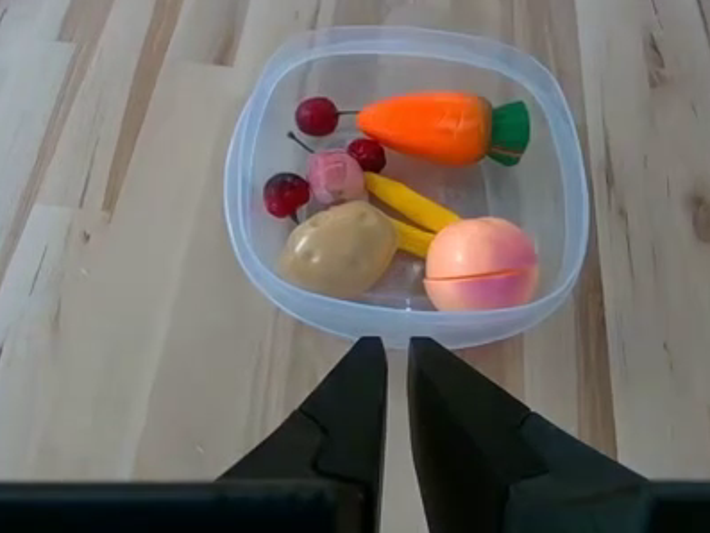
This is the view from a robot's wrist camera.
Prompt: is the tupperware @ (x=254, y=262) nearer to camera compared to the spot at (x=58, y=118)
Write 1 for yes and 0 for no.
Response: 1

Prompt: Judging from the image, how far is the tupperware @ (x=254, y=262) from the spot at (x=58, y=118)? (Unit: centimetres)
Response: It's about 15.7 cm.

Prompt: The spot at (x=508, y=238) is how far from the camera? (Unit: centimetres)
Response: The spot at (x=508, y=238) sits about 27.3 cm away.

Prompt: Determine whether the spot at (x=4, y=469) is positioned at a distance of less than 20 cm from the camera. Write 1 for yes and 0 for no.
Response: 0

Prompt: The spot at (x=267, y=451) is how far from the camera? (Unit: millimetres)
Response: About 63 mm.

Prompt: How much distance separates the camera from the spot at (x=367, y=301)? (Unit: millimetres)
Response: Depth: 298 mm.

